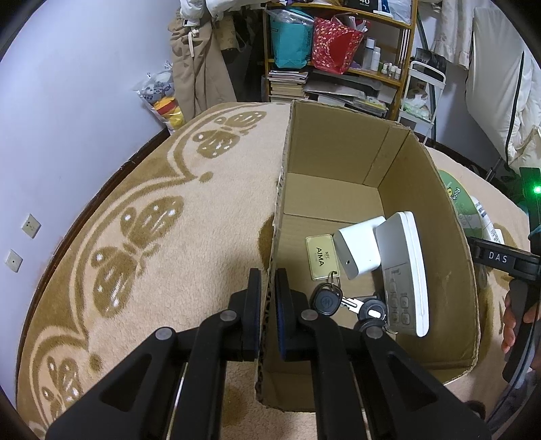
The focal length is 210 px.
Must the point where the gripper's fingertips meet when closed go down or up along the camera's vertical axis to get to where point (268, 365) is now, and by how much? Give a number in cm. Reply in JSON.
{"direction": "down", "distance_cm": 9.2}

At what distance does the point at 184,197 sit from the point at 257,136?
17.8 centimetres

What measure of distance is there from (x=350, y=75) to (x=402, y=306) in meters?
1.058

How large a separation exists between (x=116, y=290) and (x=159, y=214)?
0.402 ft

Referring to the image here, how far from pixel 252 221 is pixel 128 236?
183 millimetres

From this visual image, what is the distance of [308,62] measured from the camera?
0.764 m

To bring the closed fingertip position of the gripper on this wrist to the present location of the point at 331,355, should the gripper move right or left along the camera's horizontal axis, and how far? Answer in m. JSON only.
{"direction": "right", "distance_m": 0.022}

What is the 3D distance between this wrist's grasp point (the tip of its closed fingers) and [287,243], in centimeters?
9.6

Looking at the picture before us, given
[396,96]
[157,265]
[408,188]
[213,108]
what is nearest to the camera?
[408,188]

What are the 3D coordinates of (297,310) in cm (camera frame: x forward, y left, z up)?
(8.4, -1.3, -3.9)

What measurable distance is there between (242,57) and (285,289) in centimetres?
120.6

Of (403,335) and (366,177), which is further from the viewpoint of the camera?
(366,177)

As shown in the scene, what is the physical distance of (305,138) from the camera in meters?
0.229

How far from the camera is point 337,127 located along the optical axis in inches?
8.16

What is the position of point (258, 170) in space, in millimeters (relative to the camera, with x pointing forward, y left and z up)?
(303, 13, 75)

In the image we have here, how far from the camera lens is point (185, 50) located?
676 mm

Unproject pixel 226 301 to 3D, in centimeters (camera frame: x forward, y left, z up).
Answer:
(19.3, 4.1, -7.9)

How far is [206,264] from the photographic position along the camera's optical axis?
217 millimetres

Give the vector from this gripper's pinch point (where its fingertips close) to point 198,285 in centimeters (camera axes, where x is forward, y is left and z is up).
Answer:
(7.3, 7.2, -3.3)

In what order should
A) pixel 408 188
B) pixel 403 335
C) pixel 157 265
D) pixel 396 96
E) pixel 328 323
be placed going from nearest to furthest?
pixel 328 323 → pixel 403 335 → pixel 408 188 → pixel 157 265 → pixel 396 96

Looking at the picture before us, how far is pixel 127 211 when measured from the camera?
277mm

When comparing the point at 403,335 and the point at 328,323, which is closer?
the point at 328,323

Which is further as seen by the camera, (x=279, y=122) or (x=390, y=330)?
(x=279, y=122)

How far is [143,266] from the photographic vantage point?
0.721 feet

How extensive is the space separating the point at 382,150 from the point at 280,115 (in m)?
0.264

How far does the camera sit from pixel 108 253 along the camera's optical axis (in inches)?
9.19

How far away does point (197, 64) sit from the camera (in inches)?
29.63
